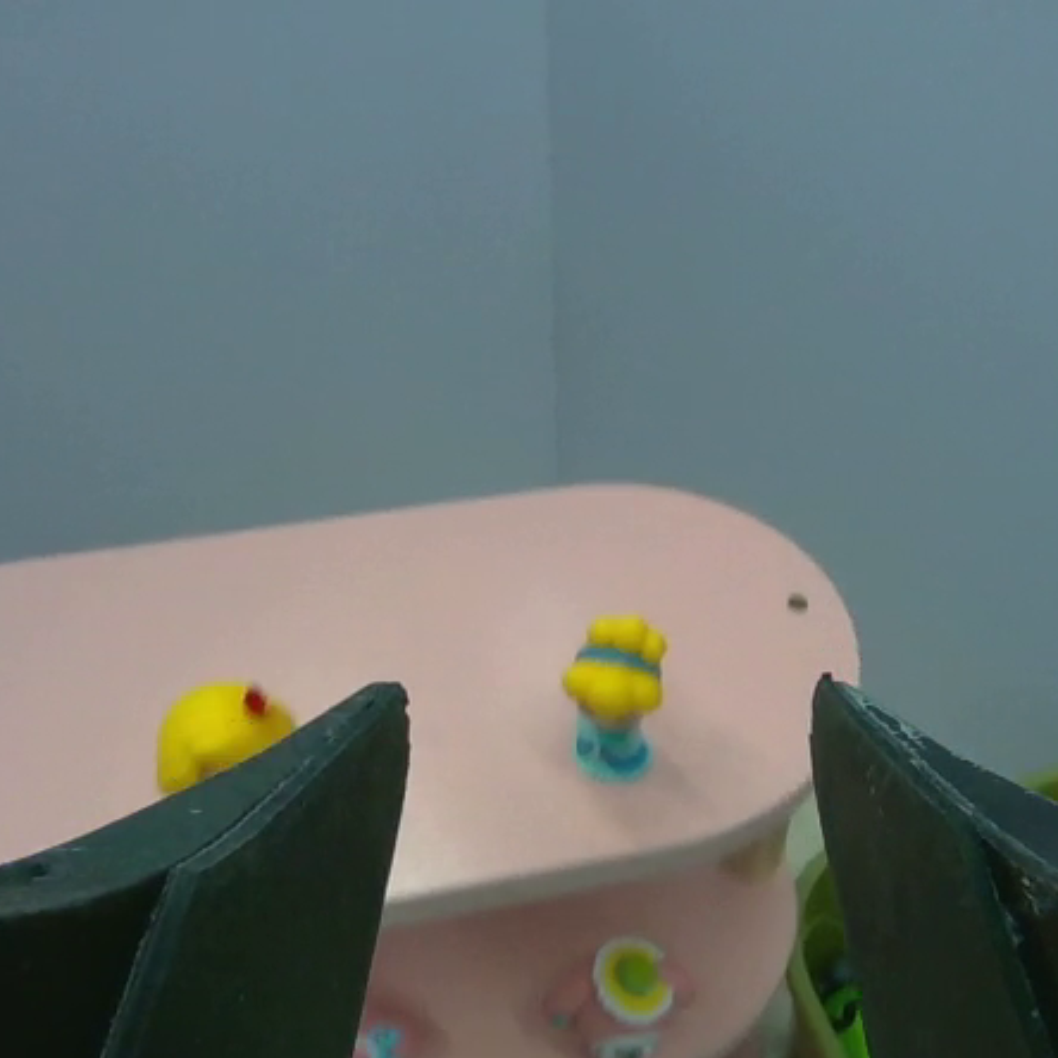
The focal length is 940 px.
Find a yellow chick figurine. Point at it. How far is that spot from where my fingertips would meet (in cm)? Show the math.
Where the fingertips would meet: pixel (605, 699), depth ≈ 14.9 cm
Yellow chick figurine: pixel (222, 725), depth ≈ 24.4 cm
Ahead = object depth - fingertip depth = 24.4 - 14.9 = 9.5 cm
Right of the fingertips ≈ -10.1 cm
Down from the fingertips ≈ 1.8 cm
Total distance = √(ahead² + right² + down²) = √(9.5² + (-10.1)² + 1.8²) = 14.0 cm
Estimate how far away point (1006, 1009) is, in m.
0.074
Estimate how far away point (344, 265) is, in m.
0.636
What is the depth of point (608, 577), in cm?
36.9
